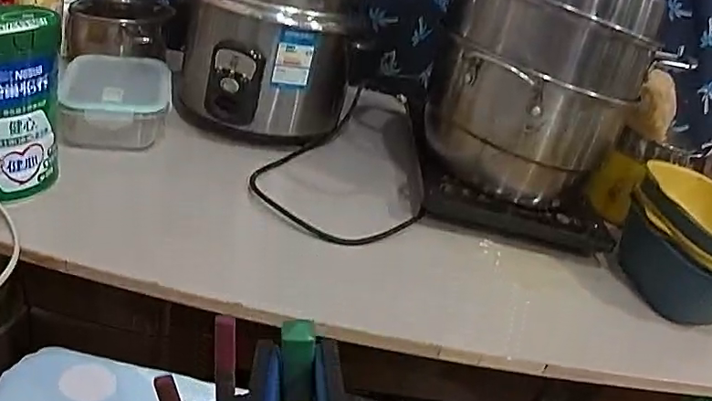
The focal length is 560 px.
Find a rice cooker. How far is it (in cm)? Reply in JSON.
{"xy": [273, 40], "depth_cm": 67.4}
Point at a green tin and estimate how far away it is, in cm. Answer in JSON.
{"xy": [4, 97], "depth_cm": 47.8}
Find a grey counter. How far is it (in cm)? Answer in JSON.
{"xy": [204, 238], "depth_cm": 56.5}
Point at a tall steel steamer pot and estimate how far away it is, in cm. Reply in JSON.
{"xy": [548, 65], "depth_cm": 57.1}
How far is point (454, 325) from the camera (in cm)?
52.7
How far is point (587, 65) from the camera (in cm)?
55.9
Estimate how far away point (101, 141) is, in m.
0.661
